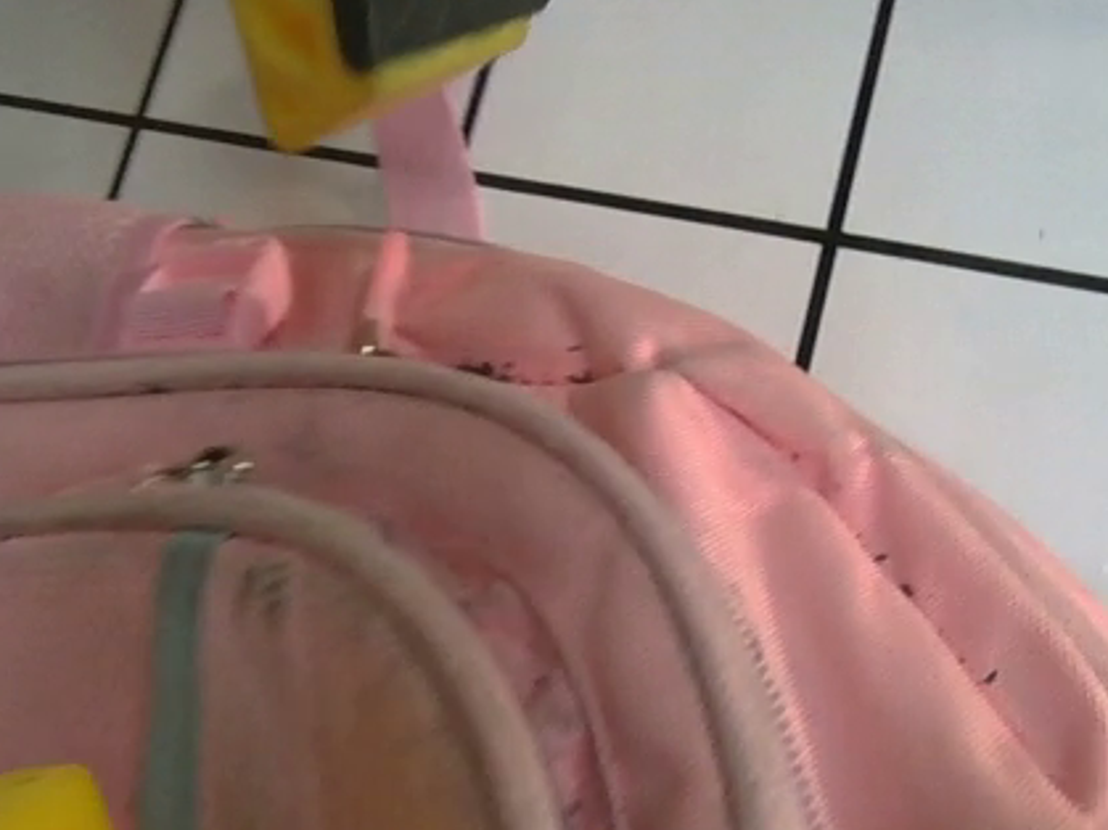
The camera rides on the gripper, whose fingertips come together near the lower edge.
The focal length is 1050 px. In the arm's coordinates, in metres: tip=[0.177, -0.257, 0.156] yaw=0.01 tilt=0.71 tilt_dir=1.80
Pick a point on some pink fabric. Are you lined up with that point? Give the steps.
Pink fabric: at (977, 741)
Spot straight below the gripper: (661, 797)
Error right in the picture ≈ 0.036 m
Error up in the picture ≈ 0.006 m
Picture right, in the arm's axes = (cos(yaw), sin(yaw)) = (cos(0.01), sin(0.01)) = (1.000, 0.010)
Picture up, in the arm's axes = (-sin(yaw), cos(yaw)) = (-0.010, 1.000)
Move = error right * picture right + error up * picture up = 0.036 * (1.000, 0.010) + 0.006 * (-0.010, 1.000) = (0.036, 0.006) m
New position = tip + move = (0.177, -0.257) + (0.036, 0.006) = (0.213, -0.251) m
Length of the move = sqrt(0.036^2 + 0.006^2) = 0.036 m
Lined up (within 0.02 m)? 0.036 >= 0.02, so no
